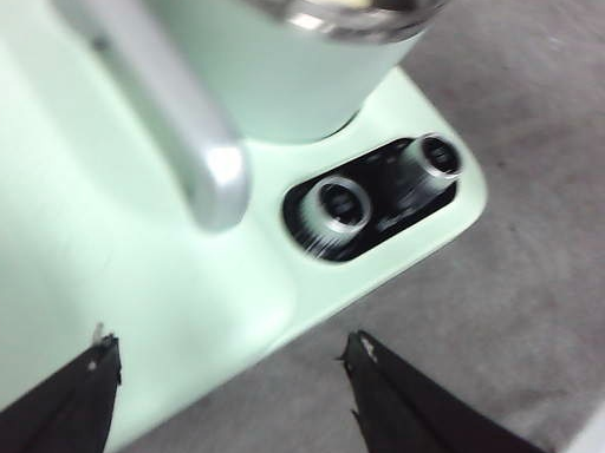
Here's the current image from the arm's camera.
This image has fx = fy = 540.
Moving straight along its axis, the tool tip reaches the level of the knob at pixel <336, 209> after 15.5 cm.
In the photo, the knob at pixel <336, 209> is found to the right of the gripper.
